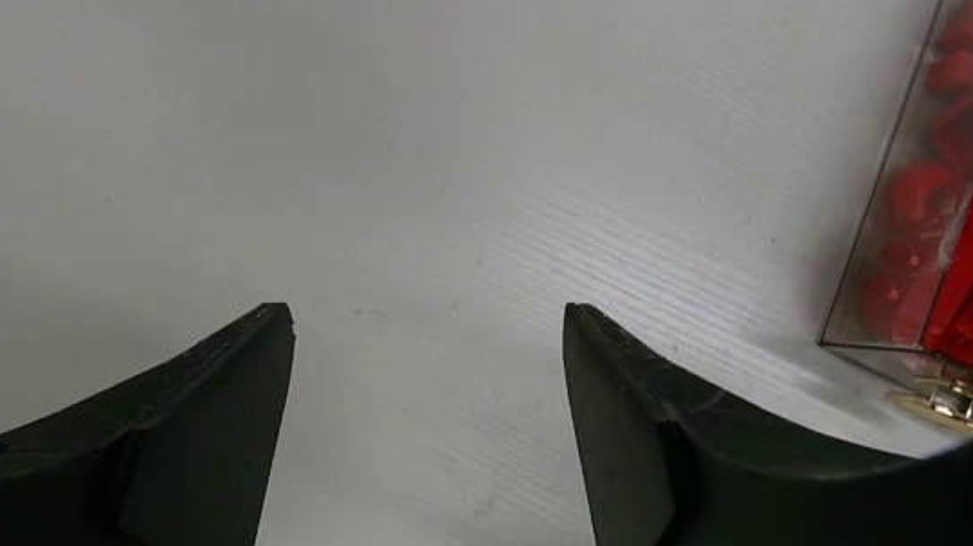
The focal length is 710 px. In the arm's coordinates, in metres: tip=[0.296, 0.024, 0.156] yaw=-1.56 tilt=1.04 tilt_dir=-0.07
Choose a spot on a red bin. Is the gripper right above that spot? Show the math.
Red bin: at (932, 249)
Spot straight below the gripper: (390, 332)
Gap right in the picture ≈ 0.211 m
Gap up in the picture ≈ 0.031 m
Picture right, in the arm's axes = (cos(yaw), sin(yaw)) = (cos(-1.56), sin(-1.56)) = (0.011, -1.000)
Picture up, in the arm's axes = (-sin(yaw), cos(yaw)) = (1.000, 0.011)
Move = gap right · picture right + gap up · picture up = 0.211 · (0.011, -1.000) + 0.031 · (1.000, 0.011) = (0.033, -0.211) m
New position = tip + move = (0.296, 0.024) + (0.033, -0.211) = (0.329, -0.187) m
Distance to move = √(0.033² + (-0.211)²) = 0.214 m
Lined up (within 0.02 m)? 0.214 ≥ 0.02, so no
